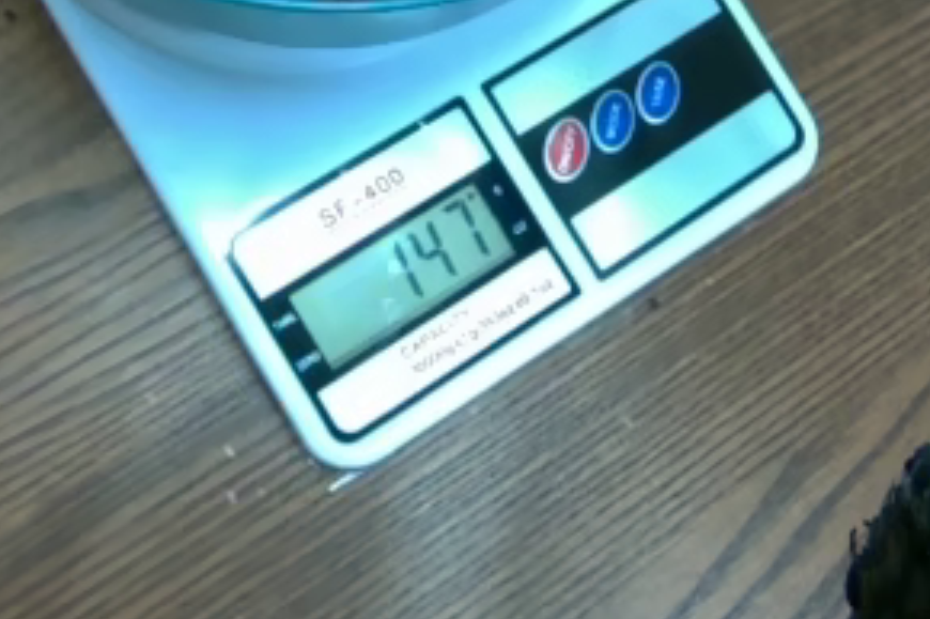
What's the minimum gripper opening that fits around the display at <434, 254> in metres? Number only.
0.020
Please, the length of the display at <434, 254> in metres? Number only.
0.052
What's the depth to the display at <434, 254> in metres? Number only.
0.247
